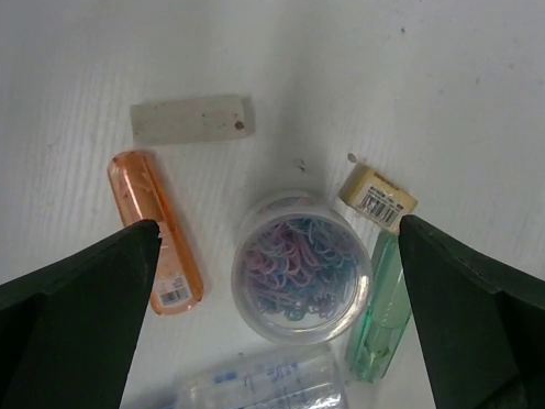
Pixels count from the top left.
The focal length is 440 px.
> Would it be wrong to say the gripper is to the left of the small yellow labelled block at <378, 198> in the wrist camera image?
no
> If the photo is revealed on screen with a downward wipe, which of the orange translucent stick at <144, 187> or the white block at <193, 118> shows up first?
the white block
> To pass between the small yellow labelled block at <378, 198> and the white block at <193, 118> without going around either, which side of the white block at <193, 118> should the fingers skim past, right or left?
right
> Which side of the image, left or right, is nearer to the orange translucent stick at <144, 187>?
left
> Would a rightward sideways sweep of the gripper, in the camera's view, be the direction that could clip the white block at <193, 118>?
no
> If the orange translucent stick at <144, 187> and the green stick at <376, 318> were swept leftward together in the camera's view, which of the green stick at <376, 318> or the orange translucent stick at <144, 187> would be at the back, liable to be bumped from behind?
the green stick
